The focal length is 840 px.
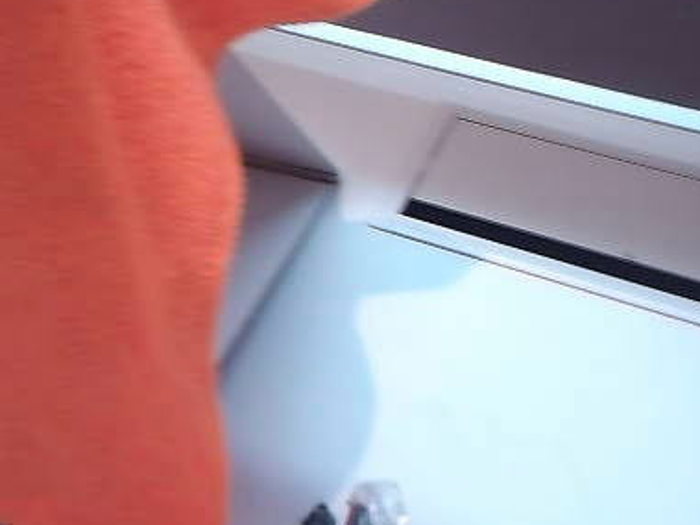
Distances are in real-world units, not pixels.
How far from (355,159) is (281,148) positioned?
0.206 ft

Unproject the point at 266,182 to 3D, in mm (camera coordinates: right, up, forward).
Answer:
(-45, 44, 461)

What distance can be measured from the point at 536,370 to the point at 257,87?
174mm

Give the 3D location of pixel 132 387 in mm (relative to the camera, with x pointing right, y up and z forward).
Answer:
(-68, -39, 275)

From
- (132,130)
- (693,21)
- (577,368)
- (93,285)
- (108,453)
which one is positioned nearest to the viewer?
(132,130)

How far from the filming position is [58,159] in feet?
0.804

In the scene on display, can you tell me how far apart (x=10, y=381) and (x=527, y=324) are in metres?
0.219

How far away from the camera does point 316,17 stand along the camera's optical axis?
0.825 feet

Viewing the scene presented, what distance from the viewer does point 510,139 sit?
19.20 inches

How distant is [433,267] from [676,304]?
0.394ft

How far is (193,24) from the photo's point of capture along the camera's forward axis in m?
0.242

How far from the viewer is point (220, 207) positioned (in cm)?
22.5

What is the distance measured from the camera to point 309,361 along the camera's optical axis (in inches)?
15.18

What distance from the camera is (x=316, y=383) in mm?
378

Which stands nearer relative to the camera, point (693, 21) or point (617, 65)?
point (693, 21)

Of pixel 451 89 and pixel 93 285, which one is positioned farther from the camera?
pixel 451 89

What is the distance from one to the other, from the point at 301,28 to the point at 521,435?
326mm

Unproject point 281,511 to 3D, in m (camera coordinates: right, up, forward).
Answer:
(-0.026, -0.096, 0.338)

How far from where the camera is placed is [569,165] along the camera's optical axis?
47.0 centimetres

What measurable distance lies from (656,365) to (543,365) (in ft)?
0.168

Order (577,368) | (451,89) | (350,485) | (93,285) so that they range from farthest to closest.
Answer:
(451,89), (577,368), (350,485), (93,285)

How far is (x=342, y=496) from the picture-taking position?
34.1 cm

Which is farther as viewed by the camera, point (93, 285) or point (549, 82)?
point (549, 82)
